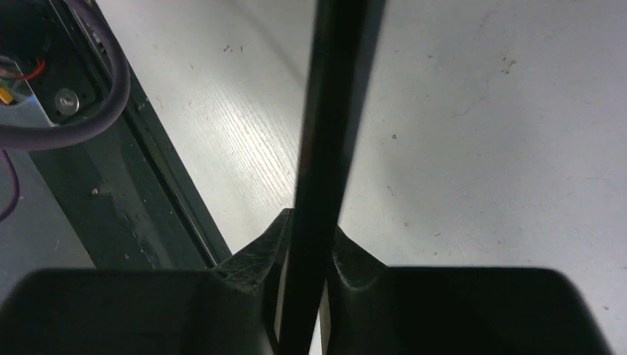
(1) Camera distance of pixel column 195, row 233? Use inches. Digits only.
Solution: 14.8
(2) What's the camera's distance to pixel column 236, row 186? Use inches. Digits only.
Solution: 14.2
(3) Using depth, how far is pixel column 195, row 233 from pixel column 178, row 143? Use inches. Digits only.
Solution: 4.2
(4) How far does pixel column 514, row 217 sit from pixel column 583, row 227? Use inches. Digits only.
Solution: 2.6
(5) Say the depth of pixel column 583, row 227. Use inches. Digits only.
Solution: 12.6
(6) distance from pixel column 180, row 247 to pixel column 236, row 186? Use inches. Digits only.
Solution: 4.1
